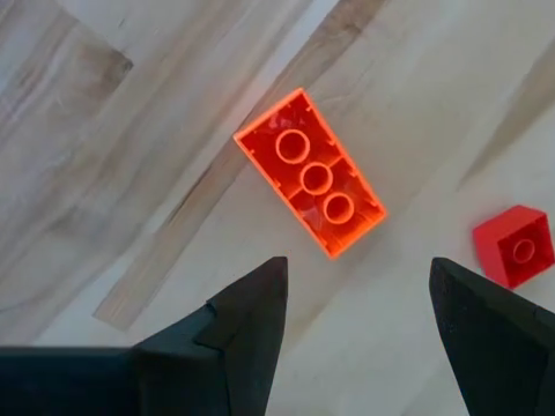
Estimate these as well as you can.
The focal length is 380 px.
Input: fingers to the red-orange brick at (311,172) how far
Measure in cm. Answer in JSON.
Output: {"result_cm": 5.9}
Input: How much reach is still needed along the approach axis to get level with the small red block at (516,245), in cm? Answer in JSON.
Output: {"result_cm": 7.5}
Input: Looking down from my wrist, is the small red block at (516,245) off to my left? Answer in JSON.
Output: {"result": false}
